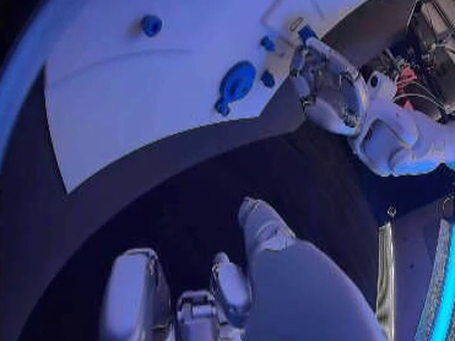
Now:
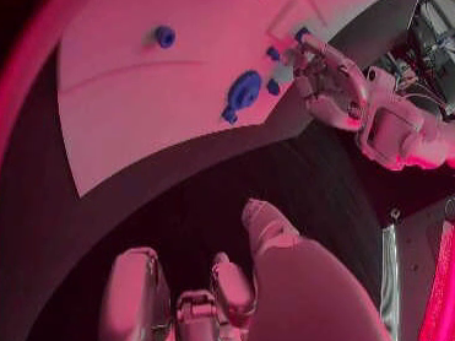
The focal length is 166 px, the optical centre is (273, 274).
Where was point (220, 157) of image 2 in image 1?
[213, 151]
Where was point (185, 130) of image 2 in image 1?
[176, 122]
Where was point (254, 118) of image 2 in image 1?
[248, 111]
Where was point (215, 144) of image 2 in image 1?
[208, 137]
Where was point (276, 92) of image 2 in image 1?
[271, 84]
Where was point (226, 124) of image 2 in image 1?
[218, 116]
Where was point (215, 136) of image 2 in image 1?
[208, 129]
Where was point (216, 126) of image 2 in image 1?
[208, 119]
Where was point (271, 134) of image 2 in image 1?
[266, 128]
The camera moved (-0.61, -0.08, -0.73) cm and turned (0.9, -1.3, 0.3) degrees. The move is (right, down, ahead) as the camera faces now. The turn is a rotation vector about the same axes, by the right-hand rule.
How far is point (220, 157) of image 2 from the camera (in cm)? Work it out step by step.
In image 1: (213, 151)
Lens distortion: too large to triangulate
Estimated depth ≈ 36.1 cm
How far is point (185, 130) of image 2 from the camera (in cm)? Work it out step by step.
In image 1: (176, 122)
Lens distortion: too large to triangulate
Estimated depth ≈ 18.6 cm
